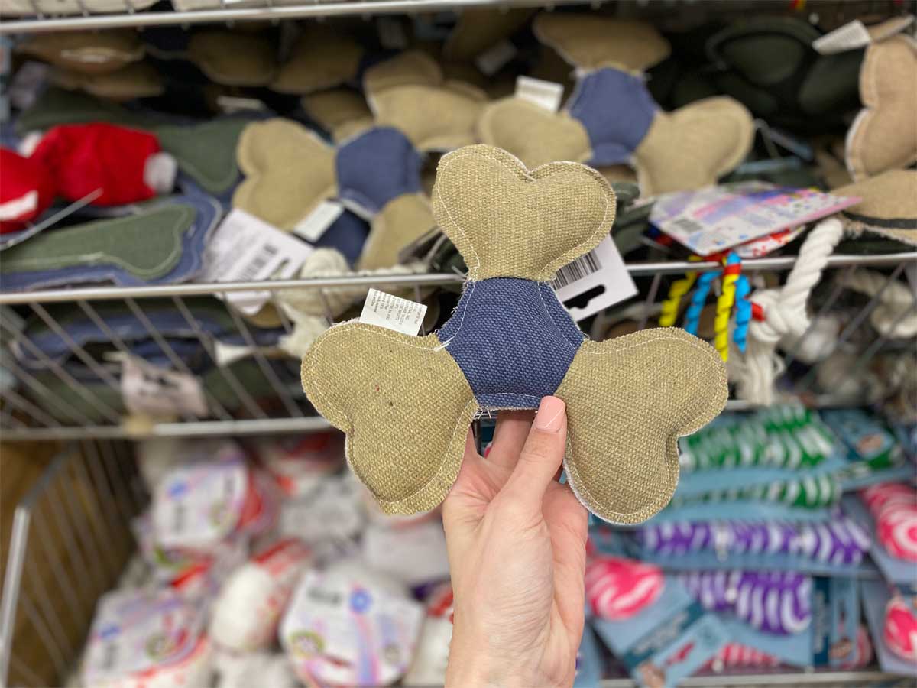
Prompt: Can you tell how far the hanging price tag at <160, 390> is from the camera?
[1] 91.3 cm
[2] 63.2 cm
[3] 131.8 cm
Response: 2

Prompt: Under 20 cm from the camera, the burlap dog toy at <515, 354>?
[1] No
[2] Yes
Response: 1

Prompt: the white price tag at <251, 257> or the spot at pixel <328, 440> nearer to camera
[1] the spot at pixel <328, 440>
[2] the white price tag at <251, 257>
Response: 2

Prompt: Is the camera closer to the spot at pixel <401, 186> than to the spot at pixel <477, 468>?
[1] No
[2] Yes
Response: 1

